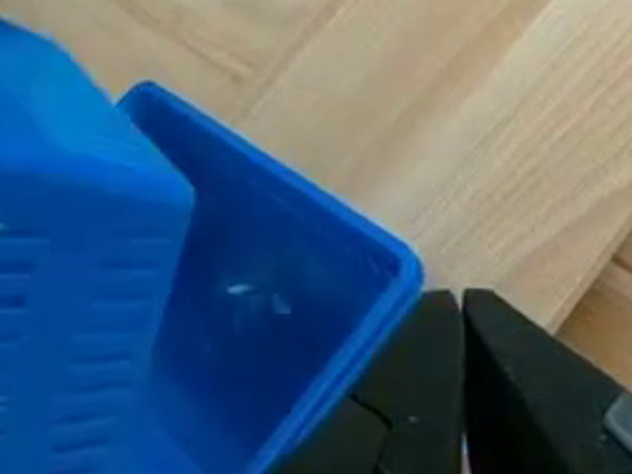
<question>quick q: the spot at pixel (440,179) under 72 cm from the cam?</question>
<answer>Yes</answer>
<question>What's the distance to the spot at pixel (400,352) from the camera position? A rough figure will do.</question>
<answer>Approx. 8 cm</answer>
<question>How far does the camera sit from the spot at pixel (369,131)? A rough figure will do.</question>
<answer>Approx. 35 cm</answer>
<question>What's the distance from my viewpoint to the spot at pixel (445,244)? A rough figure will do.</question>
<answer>Approx. 31 cm</answer>
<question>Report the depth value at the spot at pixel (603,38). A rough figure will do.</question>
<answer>Approx. 32 cm</answer>
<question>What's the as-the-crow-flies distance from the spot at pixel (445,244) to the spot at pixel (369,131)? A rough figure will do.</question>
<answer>Approx. 7 cm</answer>
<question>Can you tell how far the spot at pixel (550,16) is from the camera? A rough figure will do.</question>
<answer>Approx. 34 cm</answer>
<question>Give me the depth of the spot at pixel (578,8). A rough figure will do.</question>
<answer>Approx. 33 cm</answer>
